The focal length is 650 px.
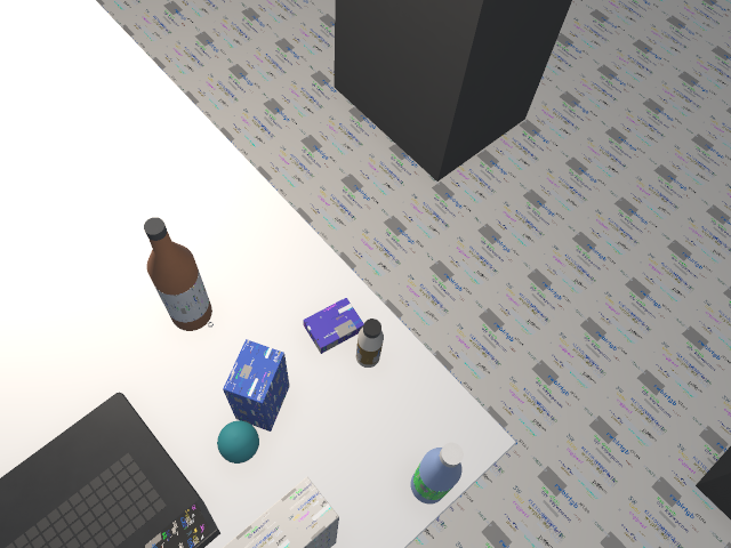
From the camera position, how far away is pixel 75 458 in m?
1.06

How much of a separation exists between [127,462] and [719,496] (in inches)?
68.10

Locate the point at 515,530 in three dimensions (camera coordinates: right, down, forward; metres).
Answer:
(0.443, 0.757, 1.941)

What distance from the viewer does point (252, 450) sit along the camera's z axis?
3.443 ft

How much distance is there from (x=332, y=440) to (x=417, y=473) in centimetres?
17.5

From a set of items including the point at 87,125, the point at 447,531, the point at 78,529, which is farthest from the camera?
the point at 447,531

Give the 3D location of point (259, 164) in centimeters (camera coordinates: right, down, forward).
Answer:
(-40.9, -42.2, 251.7)

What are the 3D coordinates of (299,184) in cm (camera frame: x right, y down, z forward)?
(-25.0, -34.2, 248.4)

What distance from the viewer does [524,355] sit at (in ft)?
7.23

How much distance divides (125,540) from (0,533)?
0.19 metres

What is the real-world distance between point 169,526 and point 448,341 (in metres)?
1.35

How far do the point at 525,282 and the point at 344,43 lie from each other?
43.89 inches

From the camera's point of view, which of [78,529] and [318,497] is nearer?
[318,497]

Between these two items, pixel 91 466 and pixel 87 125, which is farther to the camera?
pixel 87 125

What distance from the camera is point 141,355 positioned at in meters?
1.16

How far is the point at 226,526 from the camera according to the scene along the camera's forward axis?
1.04 meters

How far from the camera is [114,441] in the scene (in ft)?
3.54

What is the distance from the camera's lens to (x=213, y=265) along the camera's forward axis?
125.7cm

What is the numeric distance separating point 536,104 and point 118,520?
2311 millimetres

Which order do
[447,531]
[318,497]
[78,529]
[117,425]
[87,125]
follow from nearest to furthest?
[318,497]
[78,529]
[117,425]
[87,125]
[447,531]

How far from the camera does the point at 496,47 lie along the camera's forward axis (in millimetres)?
2042

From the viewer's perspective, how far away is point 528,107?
2620 millimetres

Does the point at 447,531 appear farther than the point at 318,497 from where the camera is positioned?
Yes
